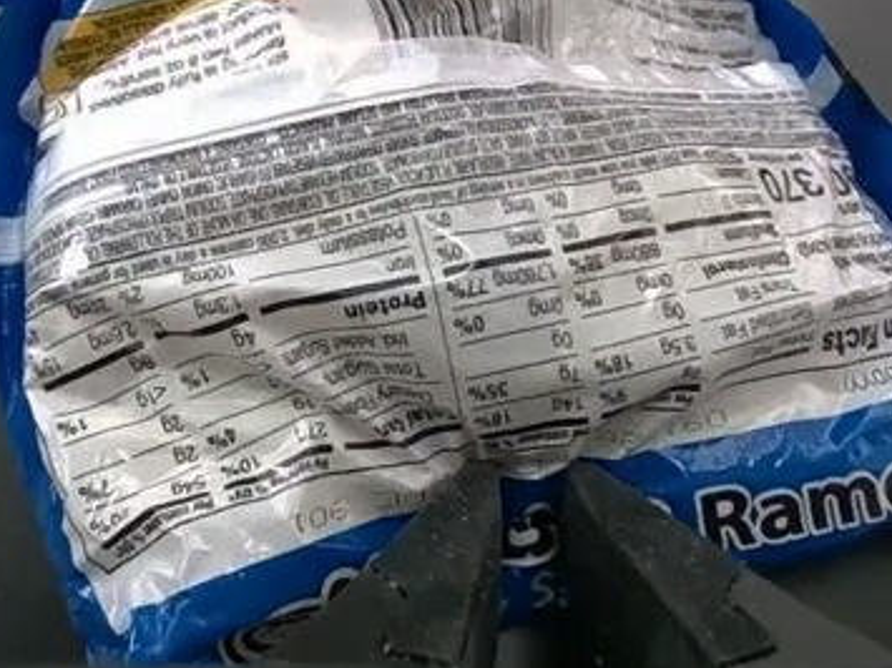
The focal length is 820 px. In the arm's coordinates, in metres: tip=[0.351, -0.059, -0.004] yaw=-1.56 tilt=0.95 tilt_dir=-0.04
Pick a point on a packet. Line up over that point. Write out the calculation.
Packet: at (413, 224)
Where the gripper would land: (532, 498)
Error right in the picture ~ -0.018 m
Error up in the picture ~ 0.022 m
Picture right, in the arm's axes = (cos(yaw), sin(yaw)) = (cos(-1.56), sin(-1.56)) = (0.011, -1.000)
Picture up, in the arm's axes = (-sin(yaw), cos(yaw)) = (1.000, 0.011)
Move = error right * picture right + error up * picture up = -0.018 * (0.011, -1.000) + 0.022 * (1.000, 0.011) = (0.022, 0.018) m
New position = tip + move = (0.351, -0.059) + (0.022, 0.018) = (0.373, -0.041) m
Distance to move = sqrt(0.022**2 + 0.018**2) = 0.028 m
Lined up before the move (within 0.02 m)? 0.028 >= 0.02, so no
